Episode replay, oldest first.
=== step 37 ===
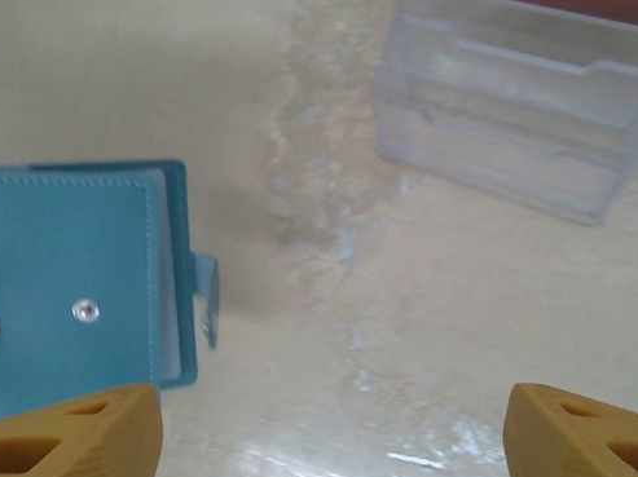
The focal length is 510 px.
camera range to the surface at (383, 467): 0.25m
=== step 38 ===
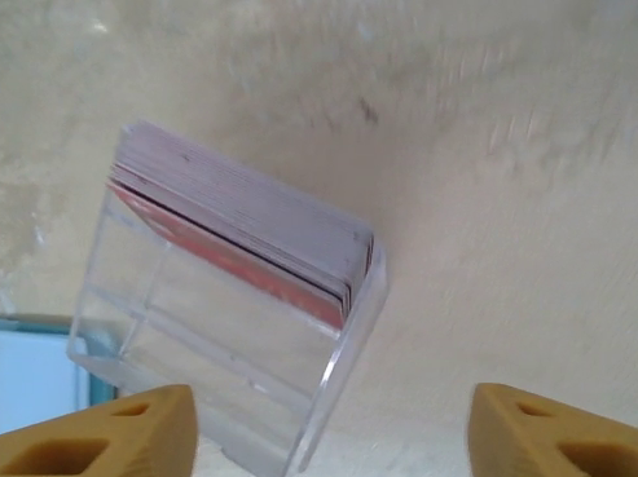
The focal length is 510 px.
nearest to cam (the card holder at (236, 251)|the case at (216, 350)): the card holder
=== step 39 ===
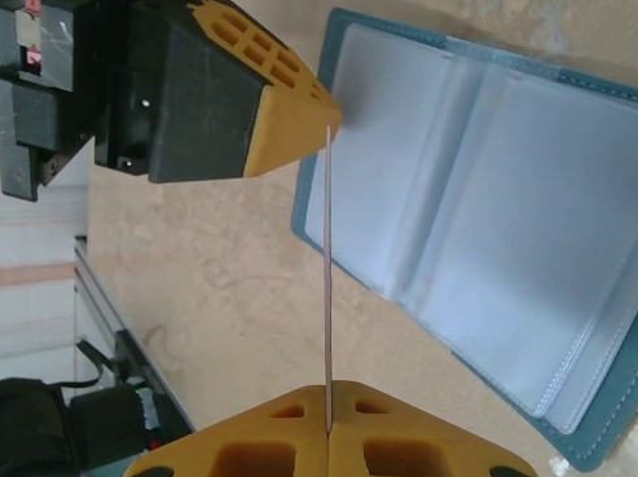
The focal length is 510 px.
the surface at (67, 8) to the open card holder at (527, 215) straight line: 0.14m
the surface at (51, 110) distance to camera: 0.14m
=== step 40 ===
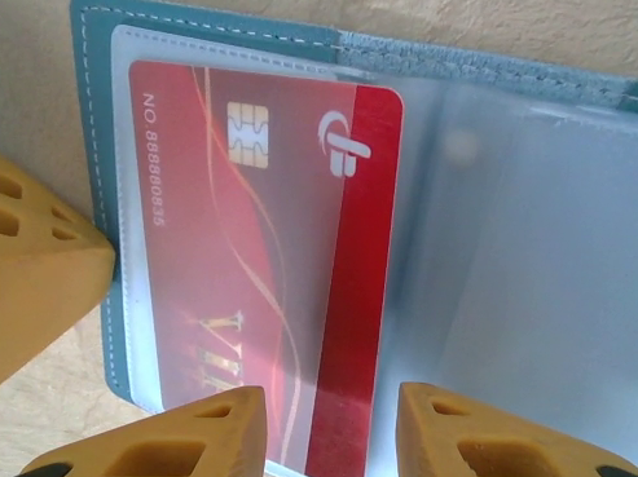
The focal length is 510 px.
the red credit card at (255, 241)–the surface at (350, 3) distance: 0.05m
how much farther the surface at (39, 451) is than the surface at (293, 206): 0.09m
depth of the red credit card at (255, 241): 0.10m
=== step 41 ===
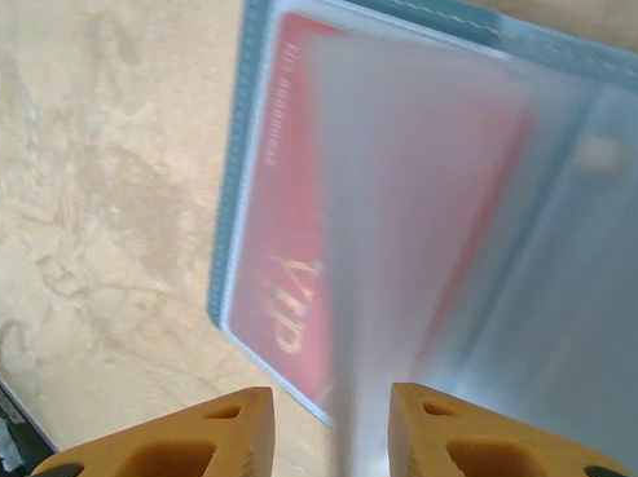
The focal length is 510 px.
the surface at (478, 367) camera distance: 0.10m
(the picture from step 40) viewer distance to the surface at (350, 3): 0.08m
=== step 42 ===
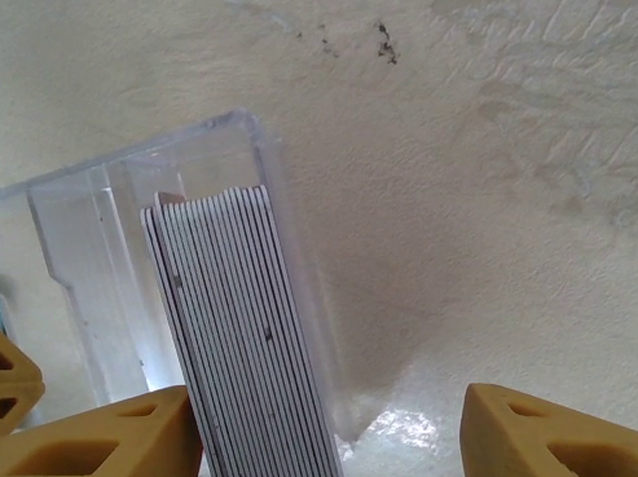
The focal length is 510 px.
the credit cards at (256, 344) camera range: 0.08m
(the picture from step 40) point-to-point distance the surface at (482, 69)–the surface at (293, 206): 0.04m
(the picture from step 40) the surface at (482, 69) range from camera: 0.08m
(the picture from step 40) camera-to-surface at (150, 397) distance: 0.13m
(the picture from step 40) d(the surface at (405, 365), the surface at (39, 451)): 0.15m
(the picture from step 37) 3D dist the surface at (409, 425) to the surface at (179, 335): 0.12m
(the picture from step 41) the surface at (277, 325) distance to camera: 0.14m
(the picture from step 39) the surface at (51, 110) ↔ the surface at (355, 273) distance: 0.13m
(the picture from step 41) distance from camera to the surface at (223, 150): 0.14m
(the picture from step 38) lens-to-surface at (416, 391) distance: 0.22m
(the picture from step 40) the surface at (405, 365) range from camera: 0.10m
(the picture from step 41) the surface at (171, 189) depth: 0.16m
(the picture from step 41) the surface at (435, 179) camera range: 0.10m
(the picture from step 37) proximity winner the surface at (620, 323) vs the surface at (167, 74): the surface at (620, 323)
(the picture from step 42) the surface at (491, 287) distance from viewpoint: 0.14m
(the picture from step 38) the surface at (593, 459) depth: 0.07m
